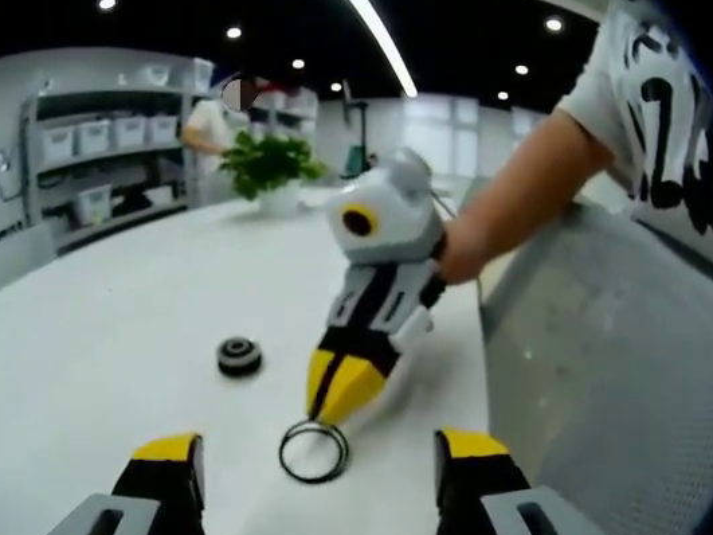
(1) Camera-to-wheel range?
a: 0.122 m b: 0.031 m c: 0.244 m d: 0.061 m
Solution: c
(2) i wonder if the wheel is wider than 0.096 m
a: No b: Yes
Solution: a
